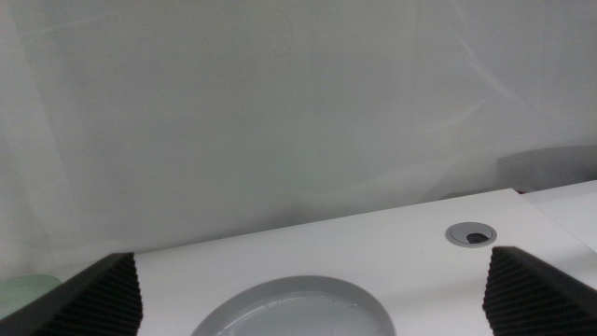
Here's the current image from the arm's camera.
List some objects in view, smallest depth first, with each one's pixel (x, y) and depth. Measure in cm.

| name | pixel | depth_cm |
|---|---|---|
| gray plate | [294, 305] | 42.9 |
| green bowl | [16, 293] | 55.4 |

